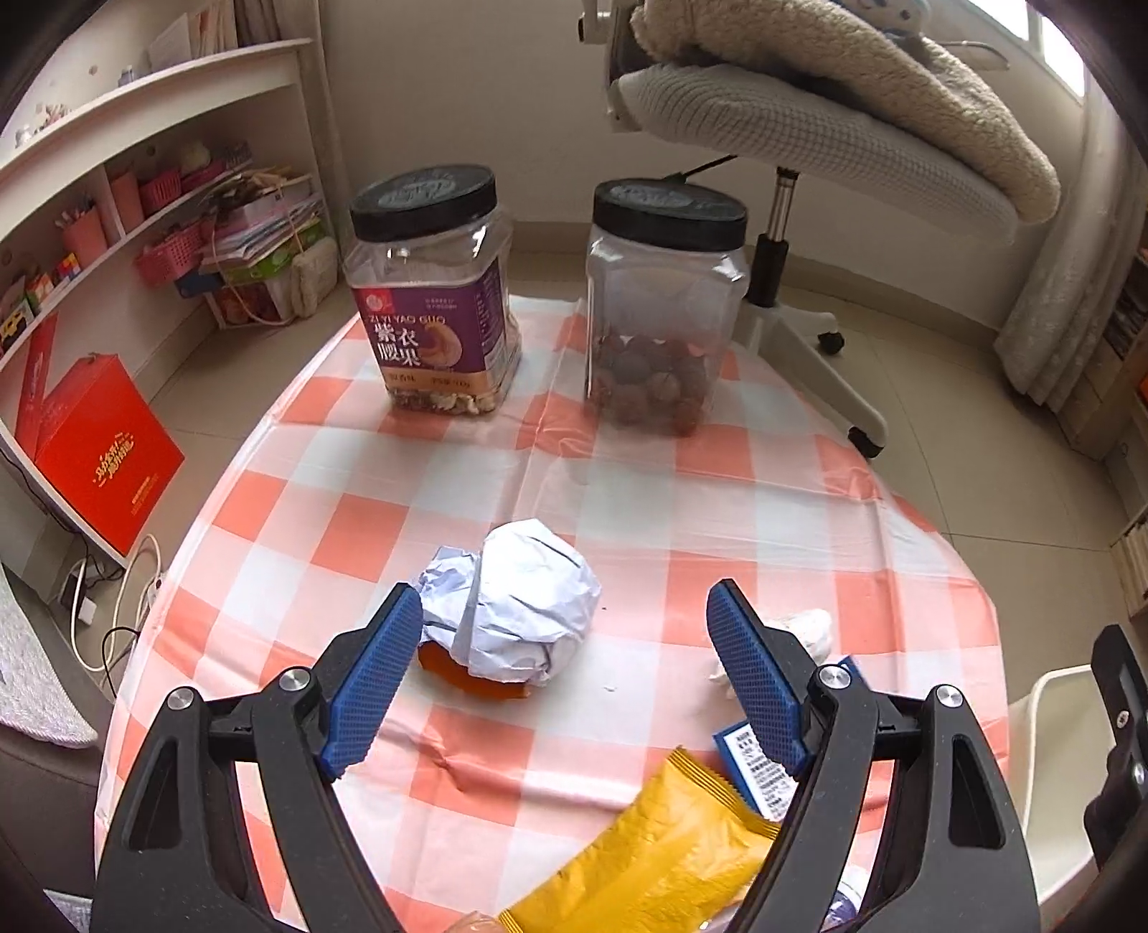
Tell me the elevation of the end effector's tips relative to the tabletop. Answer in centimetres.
10.4
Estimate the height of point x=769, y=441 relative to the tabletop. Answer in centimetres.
0.0
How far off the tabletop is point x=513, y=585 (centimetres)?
7.3
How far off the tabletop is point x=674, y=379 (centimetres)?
3.8
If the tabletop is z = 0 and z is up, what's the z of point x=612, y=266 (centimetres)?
12.0
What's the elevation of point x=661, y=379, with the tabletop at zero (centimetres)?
3.7
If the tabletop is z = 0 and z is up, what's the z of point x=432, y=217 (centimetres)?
15.3
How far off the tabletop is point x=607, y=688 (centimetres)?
0.0
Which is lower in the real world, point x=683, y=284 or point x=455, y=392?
point x=455, y=392
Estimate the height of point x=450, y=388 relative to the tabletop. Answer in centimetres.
2.7
